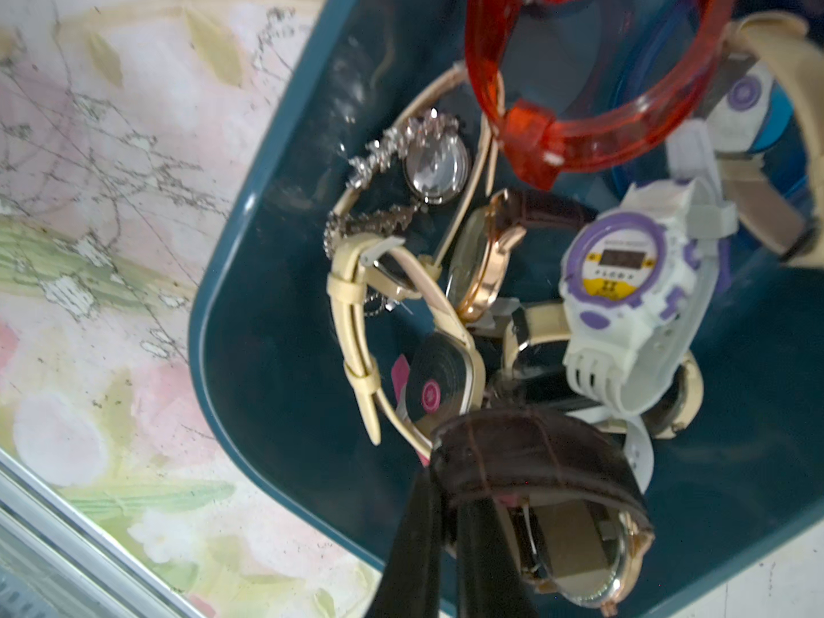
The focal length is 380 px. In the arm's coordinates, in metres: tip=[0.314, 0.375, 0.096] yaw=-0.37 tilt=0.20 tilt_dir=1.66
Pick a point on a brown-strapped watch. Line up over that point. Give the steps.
Brown-strapped watch: at (533, 456)
Where the gripper would land: (453, 405)
Gap right in the image ~ 0.021 m
Gap up in the image ~ 0.013 m (measured in the arm's xy plane; from this camera angle, the point appears below the landing spot)
Image right, in the arm's axes = (cos(yaw), sin(yaw)) = (cos(-0.37), sin(-0.37)) = (0.932, -0.362)
Image up, in the arm's axes = (-sin(yaw), cos(yaw)) = (0.362, 0.932)
Move = gap right * image right + gap up * image up = 0.021 * (0.932, -0.362) + 0.013 * (0.362, 0.932) = (0.024, 0.005) m
Goal = tip + move = (0.314, 0.375) + (0.024, 0.005) = (0.338, 0.380) m
Distance to move = sqrt(0.024**2 + 0.005**2) = 0.025 m
Lined up already (within 0.02 m)? 0.025 >= 0.02, so no
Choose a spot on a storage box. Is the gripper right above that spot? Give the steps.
Storage box: at (267, 289)
Where the gripper would land: (453, 405)
Gap right in the image ~ -0.062 m
Gap up in the image ~ 0.034 m
Image right, in the arm's axes = (cos(yaw), sin(yaw)) = (cos(-0.37), sin(-0.37)) = (0.932, -0.362)
Image up, in the arm's axes = (-sin(yaw), cos(yaw)) = (0.362, 0.932)
Move = gap right * image right + gap up * image up = -0.062 * (0.932, -0.362) + 0.034 * (0.362, 0.932) = (-0.045, 0.054) m
Goal = tip + move = (0.314, 0.375) + (-0.045, 0.054) = (0.269, 0.429) m
Distance to move = sqrt((-0.045)**2 + 0.054**2) = 0.070 m
Lined up (within 0.02 m)? 0.070 >= 0.02, so no
